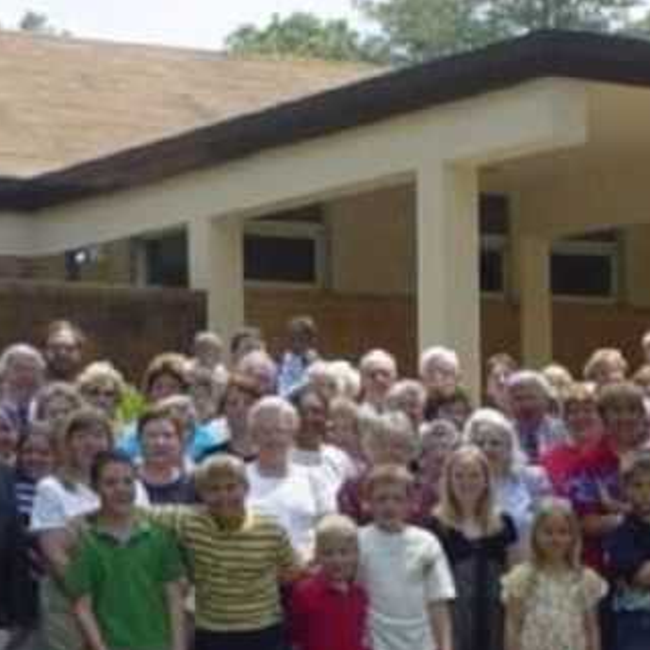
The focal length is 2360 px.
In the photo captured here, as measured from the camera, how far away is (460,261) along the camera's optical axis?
17.8 meters

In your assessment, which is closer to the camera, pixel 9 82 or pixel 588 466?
pixel 588 466

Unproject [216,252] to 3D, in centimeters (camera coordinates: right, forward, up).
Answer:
(-96, 2095, 64)

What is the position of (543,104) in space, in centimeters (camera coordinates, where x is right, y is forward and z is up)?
(154, 1667, 155)

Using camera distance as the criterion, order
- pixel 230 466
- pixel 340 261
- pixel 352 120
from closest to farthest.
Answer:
pixel 230 466
pixel 352 120
pixel 340 261

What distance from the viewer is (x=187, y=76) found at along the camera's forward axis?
2918 cm

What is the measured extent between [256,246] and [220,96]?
5.67 metres

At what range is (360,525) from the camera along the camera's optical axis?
376 inches

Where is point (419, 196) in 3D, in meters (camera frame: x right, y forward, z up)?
(0.72, 18.01, 0.98)

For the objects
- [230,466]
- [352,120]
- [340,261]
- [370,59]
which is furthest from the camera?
[370,59]

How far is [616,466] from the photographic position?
966 centimetres

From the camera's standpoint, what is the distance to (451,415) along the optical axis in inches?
413

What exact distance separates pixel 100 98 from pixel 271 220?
4.95m

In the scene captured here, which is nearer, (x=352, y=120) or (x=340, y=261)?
(x=352, y=120)

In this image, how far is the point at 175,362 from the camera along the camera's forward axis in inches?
429

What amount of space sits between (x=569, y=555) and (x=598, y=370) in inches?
79.0

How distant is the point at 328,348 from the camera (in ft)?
74.3

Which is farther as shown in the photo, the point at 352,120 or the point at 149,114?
the point at 149,114

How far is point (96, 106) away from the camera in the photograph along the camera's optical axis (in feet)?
88.5

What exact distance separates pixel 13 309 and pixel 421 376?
9162 millimetres

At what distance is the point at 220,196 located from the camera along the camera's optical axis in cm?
2058

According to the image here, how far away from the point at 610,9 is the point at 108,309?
60958 millimetres

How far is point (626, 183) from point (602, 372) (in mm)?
11223
